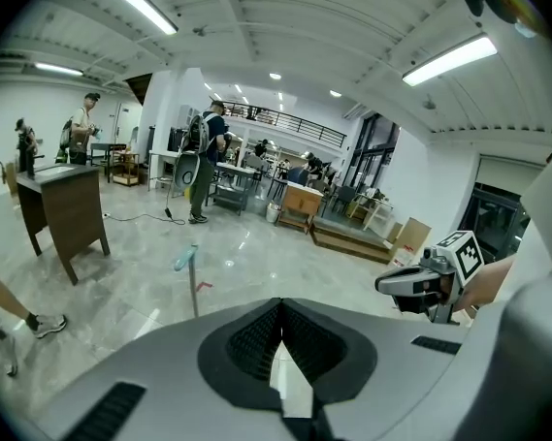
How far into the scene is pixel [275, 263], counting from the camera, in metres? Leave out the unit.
1.55

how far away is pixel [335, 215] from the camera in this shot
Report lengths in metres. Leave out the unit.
3.61

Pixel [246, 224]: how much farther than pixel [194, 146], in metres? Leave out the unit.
0.67

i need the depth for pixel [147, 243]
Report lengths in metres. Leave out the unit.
1.17

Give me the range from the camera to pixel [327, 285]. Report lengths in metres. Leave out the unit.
1.42

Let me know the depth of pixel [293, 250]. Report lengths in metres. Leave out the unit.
1.92

